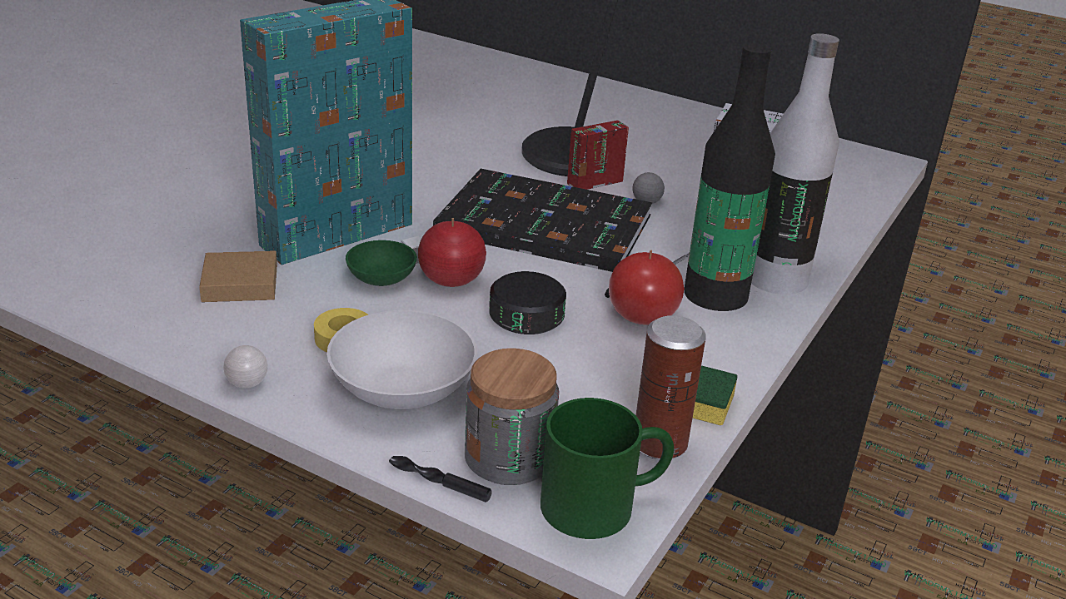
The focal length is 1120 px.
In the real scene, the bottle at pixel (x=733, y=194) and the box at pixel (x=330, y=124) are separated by 0.5 meters, point to point.
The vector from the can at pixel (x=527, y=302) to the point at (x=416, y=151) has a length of 0.5 meters.
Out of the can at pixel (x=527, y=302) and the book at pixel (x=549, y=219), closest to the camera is the can.
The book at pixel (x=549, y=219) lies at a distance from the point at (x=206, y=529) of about 1.0 meters.
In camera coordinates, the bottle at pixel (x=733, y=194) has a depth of 1.2 meters.
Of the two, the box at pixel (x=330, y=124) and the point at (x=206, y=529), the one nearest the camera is the box at pixel (x=330, y=124).
